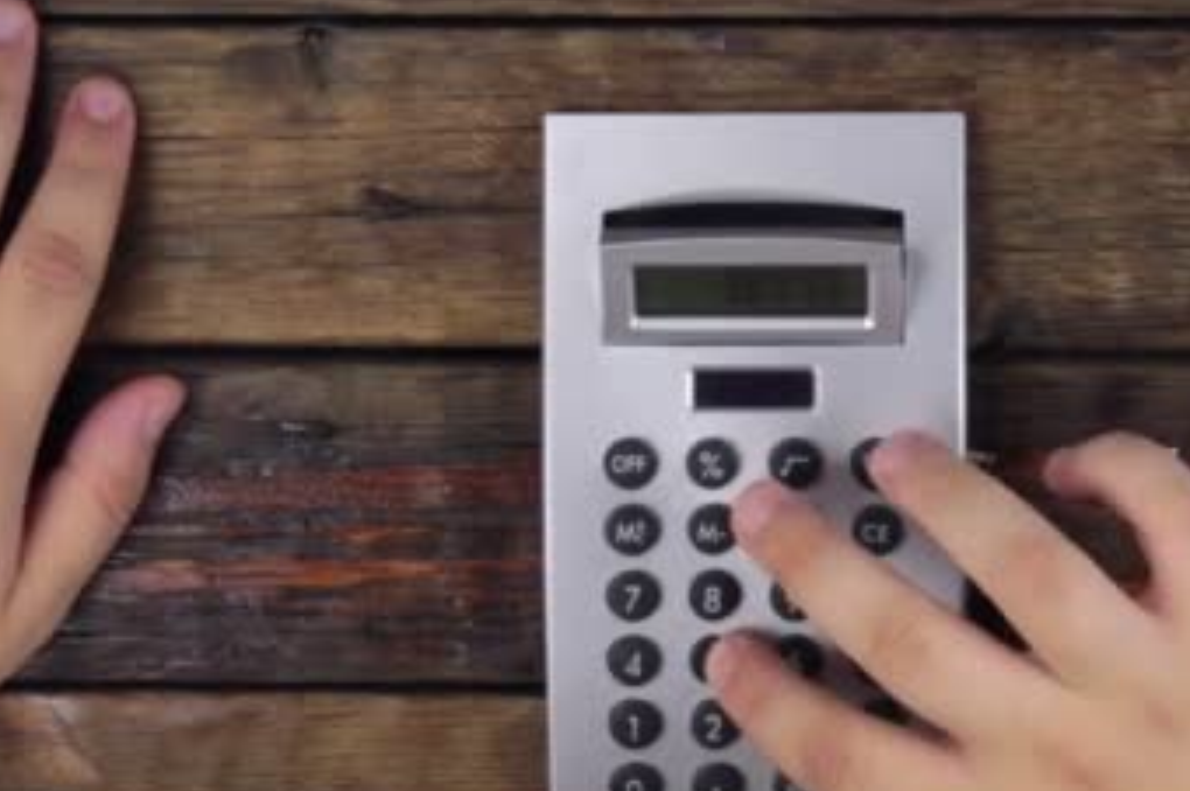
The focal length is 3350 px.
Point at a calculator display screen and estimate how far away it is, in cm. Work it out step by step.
Pixel: (750, 292)
Endpoints: (635, 292), (866, 292)
Size in the image = 866 − 635 = 231 px
True size ≈ 4.7 cm
Depth = focal length × true size / size in the image = 3350 × 4.7 / 231 = 68.2 cm
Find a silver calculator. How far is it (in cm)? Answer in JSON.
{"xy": [705, 407], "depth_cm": 69.3}
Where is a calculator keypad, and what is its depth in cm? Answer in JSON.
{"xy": [715, 610], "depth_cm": 69.4}
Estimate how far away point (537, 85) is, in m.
0.71
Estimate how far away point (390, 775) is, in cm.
71.6
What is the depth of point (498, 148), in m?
0.71
